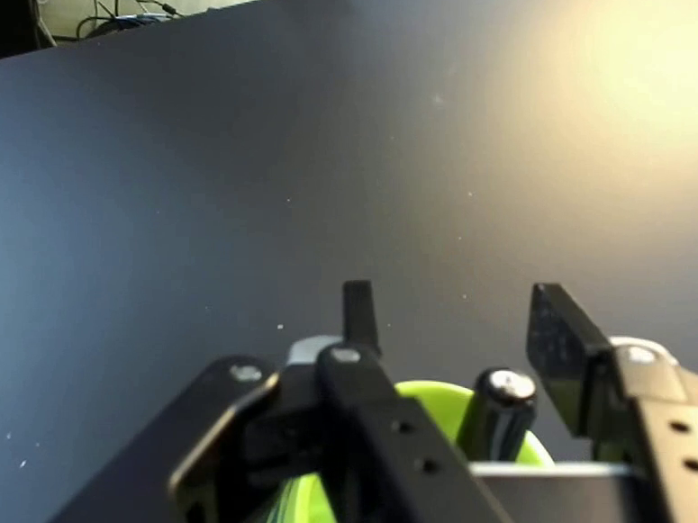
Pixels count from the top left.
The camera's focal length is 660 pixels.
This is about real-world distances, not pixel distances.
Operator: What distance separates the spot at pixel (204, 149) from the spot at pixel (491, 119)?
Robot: 7.2 inches or so.
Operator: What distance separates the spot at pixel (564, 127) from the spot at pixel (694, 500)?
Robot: 15.0 inches or so.
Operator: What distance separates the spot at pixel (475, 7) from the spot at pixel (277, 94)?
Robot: 7.1 inches or so.
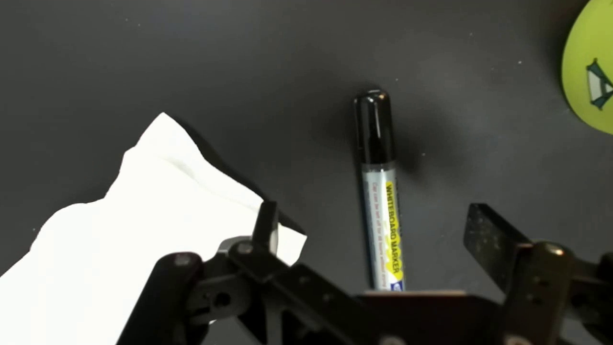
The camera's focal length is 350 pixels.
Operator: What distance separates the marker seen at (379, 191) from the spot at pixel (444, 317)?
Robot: 4.1 inches or so.
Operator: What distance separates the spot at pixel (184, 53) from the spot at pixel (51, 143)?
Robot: 3.4 inches or so.
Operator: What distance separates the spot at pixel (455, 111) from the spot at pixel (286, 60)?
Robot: 3.6 inches or so.
